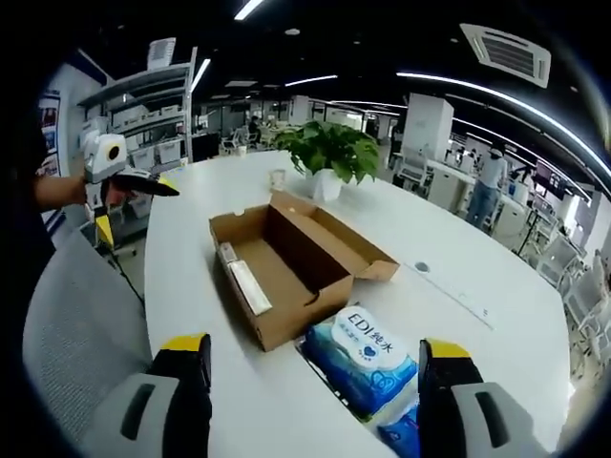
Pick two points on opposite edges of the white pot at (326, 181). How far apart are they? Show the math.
True size ≈ 11.4 cm
Edges: (311, 185), (341, 185)
Size in pixels = 341 - 311 = 30 px
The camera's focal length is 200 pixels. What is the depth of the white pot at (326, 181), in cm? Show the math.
Distance from the camera = focal length · true size / size in pixels = 200 · 11.4 / 30 = 76.0 cm
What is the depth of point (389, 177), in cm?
396.4
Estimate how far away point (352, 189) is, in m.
0.910
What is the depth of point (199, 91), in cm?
399.8
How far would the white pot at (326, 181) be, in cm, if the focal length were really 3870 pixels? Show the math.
Distance from the camera = focal length · true size / size in pixels = 3870 · 11.4 / 30 = 1470.6 cm
